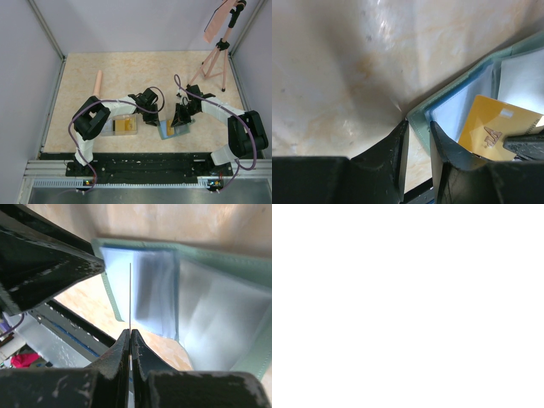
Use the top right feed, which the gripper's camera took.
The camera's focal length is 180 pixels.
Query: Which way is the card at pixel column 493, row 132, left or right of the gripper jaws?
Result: right
